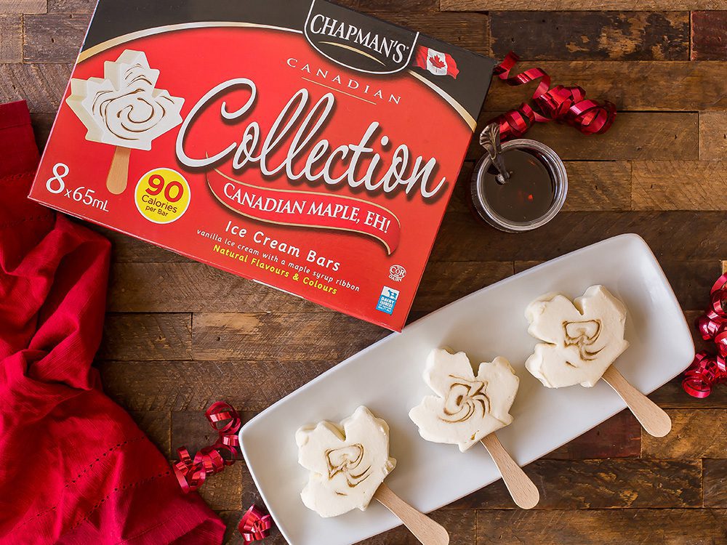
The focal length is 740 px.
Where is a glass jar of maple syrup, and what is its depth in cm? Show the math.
Location: (520, 187)
Opposite edges: (478, 213), (562, 161)
Size in pixels = √((562 - 478)² + (213 - 161)²) = 99 px
True size ≈ 5.9 cm
Depth = focal length · true size / size in pixels = 740 · 5.9 / 99 = 44.1 cm
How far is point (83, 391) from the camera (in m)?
0.45
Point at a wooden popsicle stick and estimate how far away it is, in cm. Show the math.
Location: (512, 474)
Opposite edges: (487, 435), (533, 506)
Size in pixels = √((533 - 487)² + (506 - 435)²) = 85 px
True size ≈ 5.1 cm
Depth = focal length · true size / size in pixels = 740 · 5.1 / 85 = 44.4 cm
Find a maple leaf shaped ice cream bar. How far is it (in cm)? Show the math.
Location: (473, 413)
Opposite edges: (432, 350), (534, 506)
Size in pixels = √((534 - 432)² + (506 - 350)²) = 186 px
True size ≈ 10.9 cm
Depth = focal length · true size / size in pixels = 740 · 10.9 / 186 = 43.4 cm
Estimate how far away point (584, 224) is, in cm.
46.6
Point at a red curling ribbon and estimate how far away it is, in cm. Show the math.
Location: (550, 104)
Opposite edges: (493, 72), (613, 121)
Size in pixels = √((613 - 493)² + (121 - 72)²) = 130 px
True size ≈ 7.8 cm
Depth = focal length · true size / size in pixels = 740 · 7.8 / 130 = 44.4 cm
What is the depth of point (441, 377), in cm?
43.0
